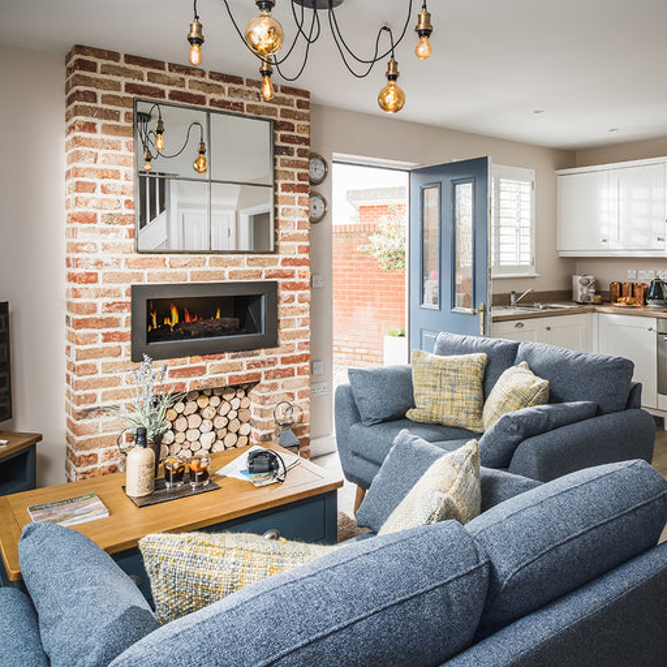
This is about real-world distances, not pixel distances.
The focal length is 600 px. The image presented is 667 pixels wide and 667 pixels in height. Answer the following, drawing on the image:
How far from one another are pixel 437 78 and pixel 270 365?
205 cm

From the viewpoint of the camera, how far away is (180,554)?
1.07 metres

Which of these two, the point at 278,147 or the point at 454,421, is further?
the point at 278,147

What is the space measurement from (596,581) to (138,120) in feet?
10.2

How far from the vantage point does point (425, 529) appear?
108 cm

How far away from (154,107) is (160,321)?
47.8 inches

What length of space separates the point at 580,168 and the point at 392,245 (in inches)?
80.1

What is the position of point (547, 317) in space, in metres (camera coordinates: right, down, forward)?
(1.83, -0.14, 5.08)

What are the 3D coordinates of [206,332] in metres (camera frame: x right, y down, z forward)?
(-0.78, -0.01, 3.71)

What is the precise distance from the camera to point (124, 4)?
8.47 feet

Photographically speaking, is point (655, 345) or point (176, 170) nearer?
point (176, 170)

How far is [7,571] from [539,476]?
1.90m

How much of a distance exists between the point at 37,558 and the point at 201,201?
103 inches

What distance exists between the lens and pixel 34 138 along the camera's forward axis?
3245 millimetres

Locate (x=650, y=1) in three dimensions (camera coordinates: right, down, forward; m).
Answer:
(1.36, -1.42, 2.50)

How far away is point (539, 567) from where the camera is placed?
111 cm

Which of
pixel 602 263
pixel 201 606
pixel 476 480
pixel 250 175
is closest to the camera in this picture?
pixel 201 606

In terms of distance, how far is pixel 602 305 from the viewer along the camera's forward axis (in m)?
5.64

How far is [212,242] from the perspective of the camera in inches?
142

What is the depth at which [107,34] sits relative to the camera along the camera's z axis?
116 inches

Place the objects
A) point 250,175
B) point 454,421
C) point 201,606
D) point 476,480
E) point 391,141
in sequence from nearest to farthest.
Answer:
point 201,606 < point 476,480 < point 454,421 < point 250,175 < point 391,141

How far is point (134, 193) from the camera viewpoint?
10.9 ft

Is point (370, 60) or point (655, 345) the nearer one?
point (370, 60)
